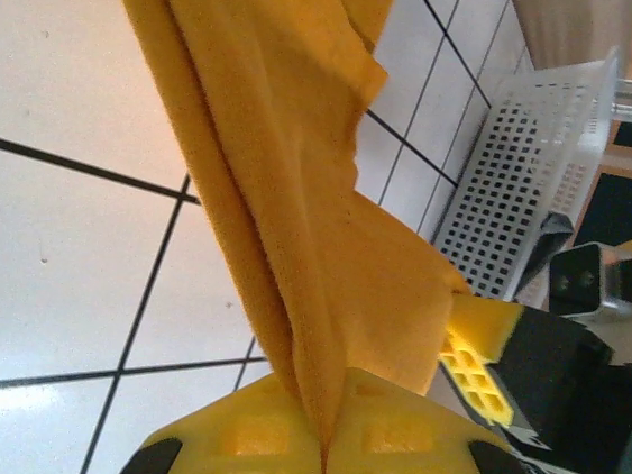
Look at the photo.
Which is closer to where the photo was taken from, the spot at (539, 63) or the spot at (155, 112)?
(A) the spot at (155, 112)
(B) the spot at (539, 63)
A
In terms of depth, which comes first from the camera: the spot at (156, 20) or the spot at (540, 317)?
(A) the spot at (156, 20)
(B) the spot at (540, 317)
A
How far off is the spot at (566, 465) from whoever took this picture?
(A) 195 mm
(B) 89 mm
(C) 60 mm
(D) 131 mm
A
